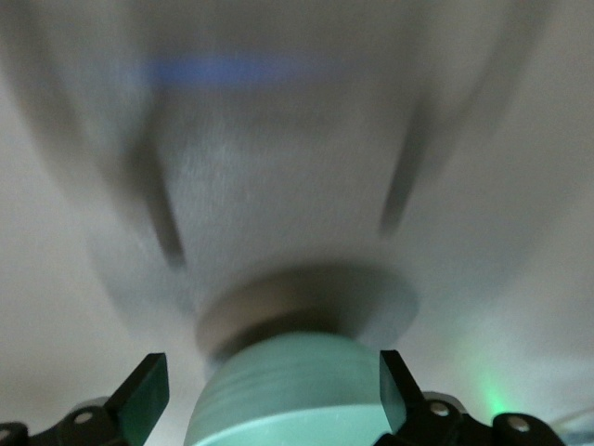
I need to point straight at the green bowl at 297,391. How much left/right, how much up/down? right 10 millimetres, down 13 millimetres
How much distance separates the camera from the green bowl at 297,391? 157 millimetres
